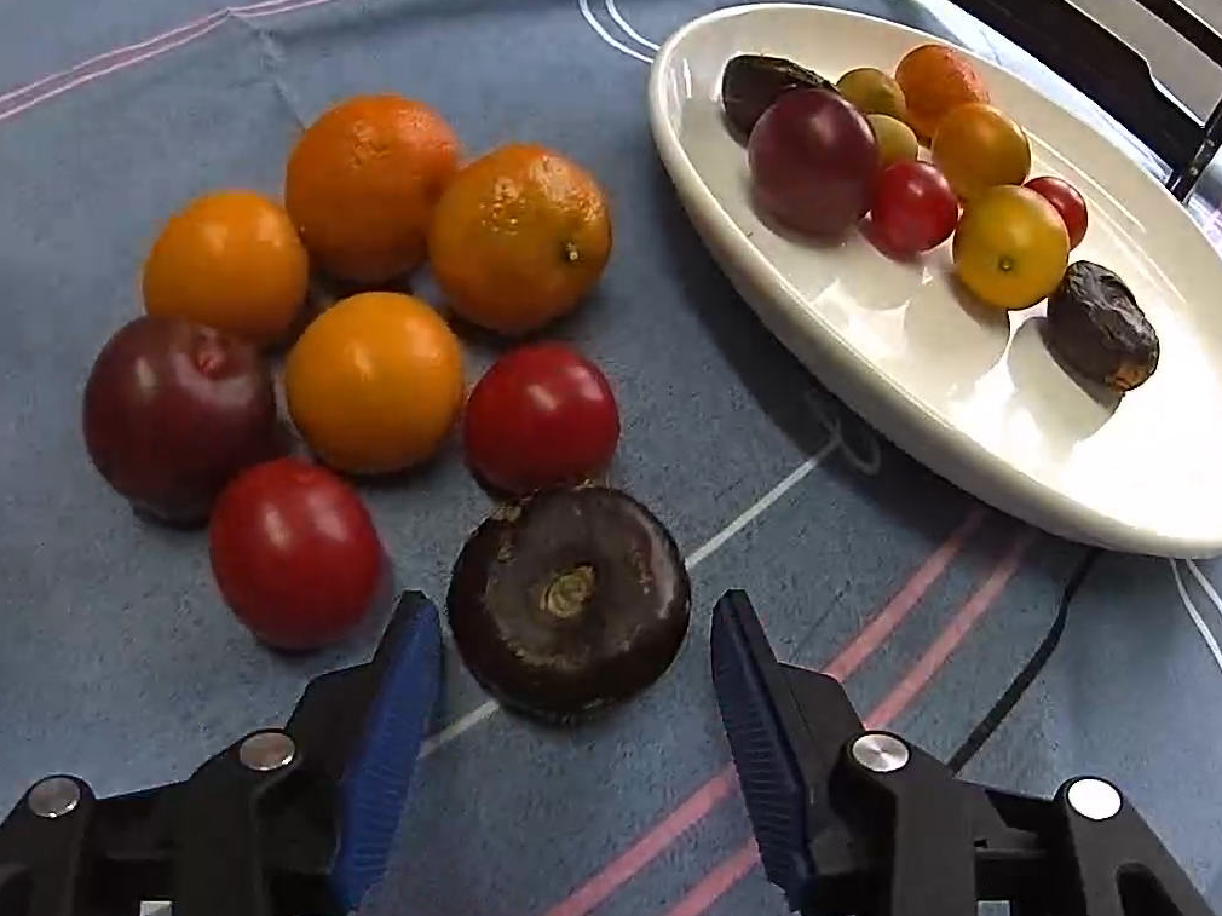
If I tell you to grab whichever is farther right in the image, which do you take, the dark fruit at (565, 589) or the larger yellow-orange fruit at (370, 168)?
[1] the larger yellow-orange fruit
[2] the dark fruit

2

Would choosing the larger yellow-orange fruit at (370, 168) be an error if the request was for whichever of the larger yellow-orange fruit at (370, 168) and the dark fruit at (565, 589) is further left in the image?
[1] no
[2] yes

1

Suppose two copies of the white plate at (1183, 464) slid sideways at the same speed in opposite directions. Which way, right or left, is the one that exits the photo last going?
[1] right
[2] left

2

